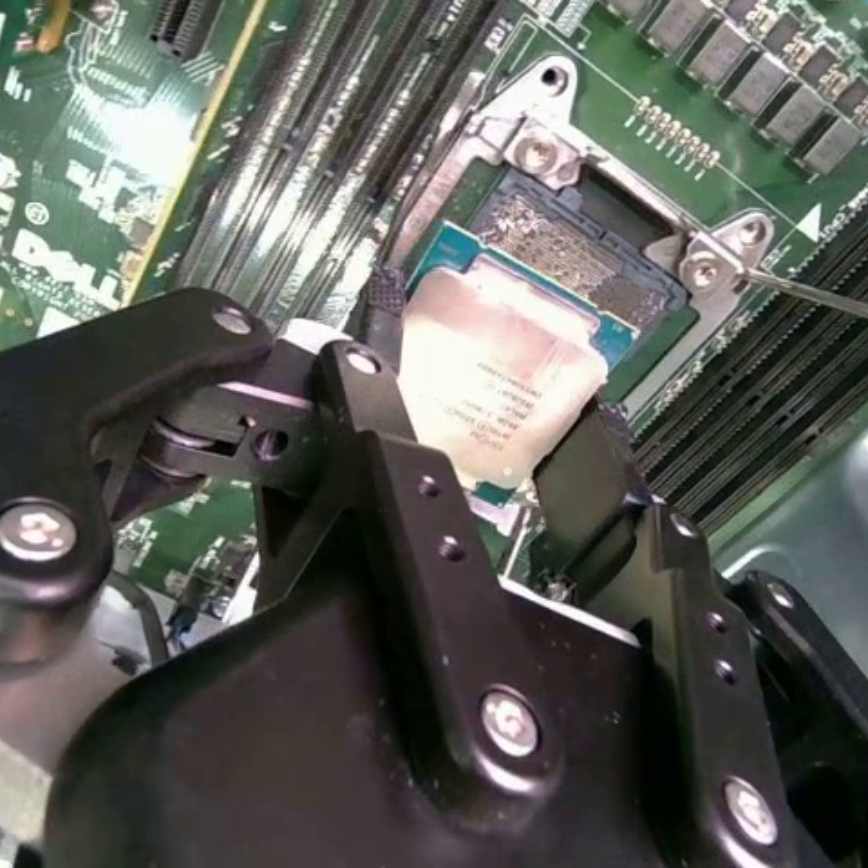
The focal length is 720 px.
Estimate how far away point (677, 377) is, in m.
0.181
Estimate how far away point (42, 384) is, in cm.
7.5
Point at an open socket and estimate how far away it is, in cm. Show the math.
Location: (577, 245)
Opposite edges: (486, 196), (668, 314)
Span in the image = sqrt((668 - 486)^2 + (314 - 196)^2) = 217 px
Real span: about 5.1 cm
Distance = focal length * real span / span in the image = 720 * 5.1 / 217 = 16.9 cm
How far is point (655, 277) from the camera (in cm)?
16.4
